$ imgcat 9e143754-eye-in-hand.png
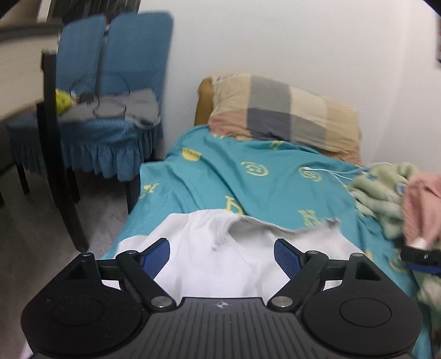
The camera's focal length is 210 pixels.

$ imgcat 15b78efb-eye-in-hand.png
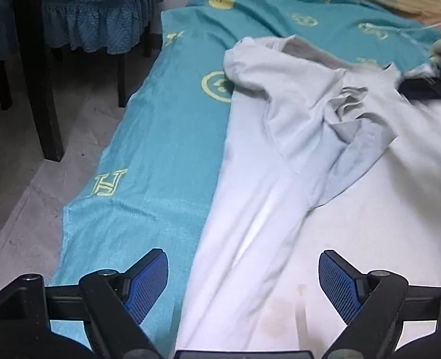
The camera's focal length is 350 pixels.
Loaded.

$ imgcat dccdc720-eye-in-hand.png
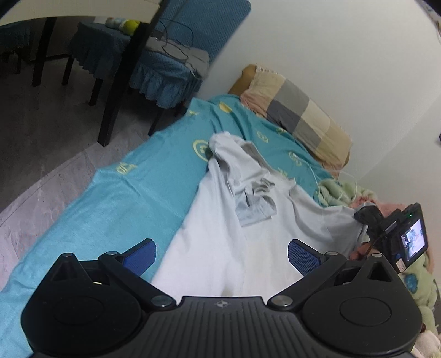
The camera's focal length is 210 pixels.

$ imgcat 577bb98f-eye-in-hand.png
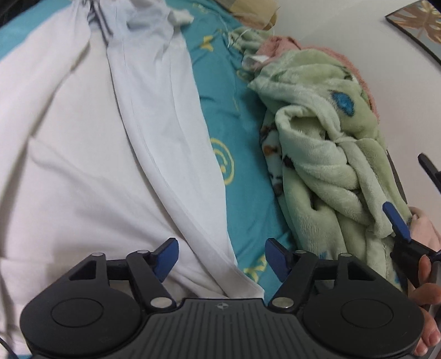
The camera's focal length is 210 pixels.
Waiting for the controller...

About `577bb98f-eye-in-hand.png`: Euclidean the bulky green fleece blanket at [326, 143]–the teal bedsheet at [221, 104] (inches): 8
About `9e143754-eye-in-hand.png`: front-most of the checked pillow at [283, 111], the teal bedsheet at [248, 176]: teal bedsheet
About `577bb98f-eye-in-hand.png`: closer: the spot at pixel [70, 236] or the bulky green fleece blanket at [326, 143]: spot at pixel [70, 236]
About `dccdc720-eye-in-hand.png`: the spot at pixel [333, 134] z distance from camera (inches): 40
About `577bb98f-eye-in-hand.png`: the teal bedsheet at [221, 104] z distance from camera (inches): 15
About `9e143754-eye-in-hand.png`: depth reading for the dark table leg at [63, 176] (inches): 19
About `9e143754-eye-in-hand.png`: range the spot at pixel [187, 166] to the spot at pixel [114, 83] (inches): 32
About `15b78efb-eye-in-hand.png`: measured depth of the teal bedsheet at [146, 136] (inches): 15
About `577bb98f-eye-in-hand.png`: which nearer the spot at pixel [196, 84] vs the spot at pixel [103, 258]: spot at pixel [103, 258]
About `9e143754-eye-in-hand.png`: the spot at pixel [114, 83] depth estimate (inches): 32
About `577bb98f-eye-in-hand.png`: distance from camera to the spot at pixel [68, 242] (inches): 5
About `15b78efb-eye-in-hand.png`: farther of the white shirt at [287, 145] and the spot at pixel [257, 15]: spot at pixel [257, 15]
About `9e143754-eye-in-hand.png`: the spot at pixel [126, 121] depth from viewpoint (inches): 24
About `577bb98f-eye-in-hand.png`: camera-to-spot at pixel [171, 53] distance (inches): 12
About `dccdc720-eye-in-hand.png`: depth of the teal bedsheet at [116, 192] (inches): 11
